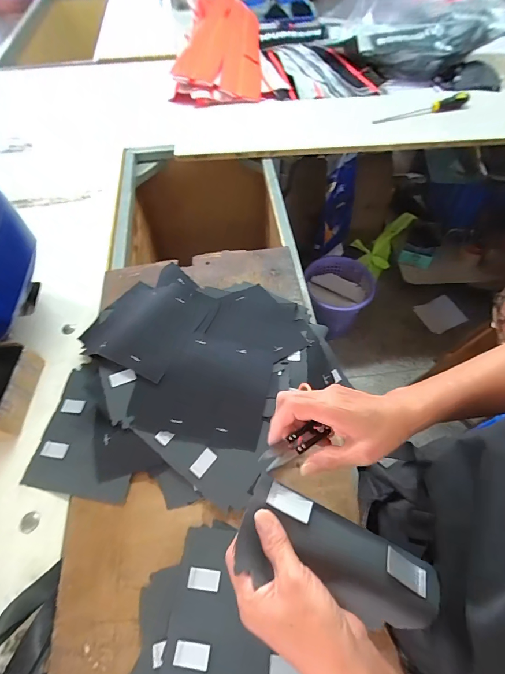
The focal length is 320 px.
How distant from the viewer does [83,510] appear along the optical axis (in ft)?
1.474

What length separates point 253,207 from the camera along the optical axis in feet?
3.858

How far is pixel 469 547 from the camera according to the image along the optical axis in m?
0.227

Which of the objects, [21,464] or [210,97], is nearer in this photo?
[21,464]

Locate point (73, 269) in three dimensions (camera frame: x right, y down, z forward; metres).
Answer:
(-0.403, -0.151, 0.724)

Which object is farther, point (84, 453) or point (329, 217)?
point (329, 217)

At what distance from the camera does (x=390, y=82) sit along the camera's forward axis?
113.5 cm

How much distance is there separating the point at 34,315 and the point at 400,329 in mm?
1448

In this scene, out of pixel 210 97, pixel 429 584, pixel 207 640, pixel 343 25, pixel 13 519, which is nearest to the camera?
pixel 429 584

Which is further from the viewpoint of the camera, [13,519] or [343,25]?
[343,25]

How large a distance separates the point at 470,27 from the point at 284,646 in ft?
4.859

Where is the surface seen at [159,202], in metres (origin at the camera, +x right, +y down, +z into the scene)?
(-0.339, -0.492, 1.179)

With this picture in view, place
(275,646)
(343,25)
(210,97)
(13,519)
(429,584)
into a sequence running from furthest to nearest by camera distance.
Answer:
(343,25) > (210,97) > (13,519) > (429,584) > (275,646)

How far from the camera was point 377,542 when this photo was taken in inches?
10.74

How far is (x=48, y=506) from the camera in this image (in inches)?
18.20

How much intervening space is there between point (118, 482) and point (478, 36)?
149.2cm

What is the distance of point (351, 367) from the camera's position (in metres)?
1.506

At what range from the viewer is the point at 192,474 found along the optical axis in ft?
1.475

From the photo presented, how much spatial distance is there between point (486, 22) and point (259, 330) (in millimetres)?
1204

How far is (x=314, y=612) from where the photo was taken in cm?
21.1

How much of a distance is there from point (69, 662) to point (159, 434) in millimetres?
262

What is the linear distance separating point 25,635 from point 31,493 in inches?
6.35

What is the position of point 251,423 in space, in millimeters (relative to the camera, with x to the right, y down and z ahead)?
(-1, 126, 469)
